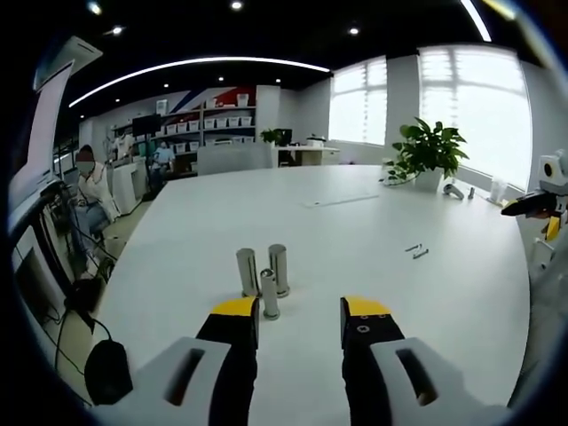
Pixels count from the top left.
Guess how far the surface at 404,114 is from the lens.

225 centimeters

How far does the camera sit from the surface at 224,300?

20 centimeters

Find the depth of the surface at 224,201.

52 centimeters

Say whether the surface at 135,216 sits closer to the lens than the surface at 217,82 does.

yes

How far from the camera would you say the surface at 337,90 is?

359 centimeters

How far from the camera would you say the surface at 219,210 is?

45 centimeters

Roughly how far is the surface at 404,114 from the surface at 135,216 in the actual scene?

456 centimeters

